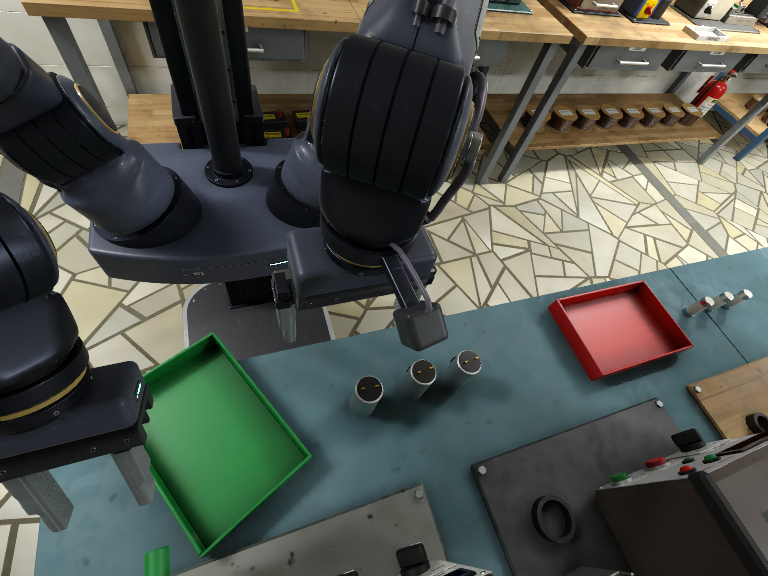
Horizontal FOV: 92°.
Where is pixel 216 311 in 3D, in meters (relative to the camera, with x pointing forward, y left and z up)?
(1.273, 0.571, -0.080)

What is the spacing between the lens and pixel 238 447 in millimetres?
521

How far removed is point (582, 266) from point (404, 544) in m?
1.98

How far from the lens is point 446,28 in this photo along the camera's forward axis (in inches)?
7.59

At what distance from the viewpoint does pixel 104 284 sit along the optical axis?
1.51 meters

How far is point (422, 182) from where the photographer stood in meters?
0.19

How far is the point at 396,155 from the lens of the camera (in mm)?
178

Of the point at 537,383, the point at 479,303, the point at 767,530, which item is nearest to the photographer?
the point at 767,530

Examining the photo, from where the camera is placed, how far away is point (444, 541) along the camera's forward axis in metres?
0.51

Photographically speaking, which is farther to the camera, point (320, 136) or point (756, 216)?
point (756, 216)

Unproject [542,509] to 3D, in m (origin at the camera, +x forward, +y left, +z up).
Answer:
(0.546, -0.232, -0.324)

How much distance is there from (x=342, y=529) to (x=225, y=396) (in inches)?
9.72

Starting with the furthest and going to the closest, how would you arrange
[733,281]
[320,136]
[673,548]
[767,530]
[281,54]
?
1. [281,54]
2. [733,281]
3. [673,548]
4. [767,530]
5. [320,136]

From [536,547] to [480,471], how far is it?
0.384 ft

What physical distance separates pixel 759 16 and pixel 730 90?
5.385ft

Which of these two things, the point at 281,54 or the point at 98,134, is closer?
the point at 98,134

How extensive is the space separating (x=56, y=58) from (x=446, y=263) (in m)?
2.03

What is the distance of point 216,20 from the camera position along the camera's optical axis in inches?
20.26

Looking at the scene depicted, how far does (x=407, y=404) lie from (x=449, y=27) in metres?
0.52

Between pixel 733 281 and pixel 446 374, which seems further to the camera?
pixel 733 281

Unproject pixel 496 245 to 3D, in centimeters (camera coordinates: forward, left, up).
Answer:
(204.7, -61.7, 23.3)

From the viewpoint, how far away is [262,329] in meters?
1.27

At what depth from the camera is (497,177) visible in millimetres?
2371
